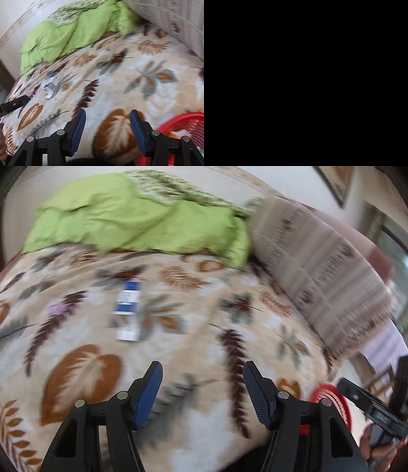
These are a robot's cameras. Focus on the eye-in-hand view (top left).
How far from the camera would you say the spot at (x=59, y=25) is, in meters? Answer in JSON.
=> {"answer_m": 0.690}
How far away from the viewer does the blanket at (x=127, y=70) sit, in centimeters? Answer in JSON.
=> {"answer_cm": 35.0}
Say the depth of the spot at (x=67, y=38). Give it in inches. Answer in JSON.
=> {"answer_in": 27.1}
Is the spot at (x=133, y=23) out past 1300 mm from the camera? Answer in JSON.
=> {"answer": false}
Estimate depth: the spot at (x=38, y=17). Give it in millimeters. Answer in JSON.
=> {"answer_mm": 812}
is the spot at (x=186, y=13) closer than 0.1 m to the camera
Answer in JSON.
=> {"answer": false}
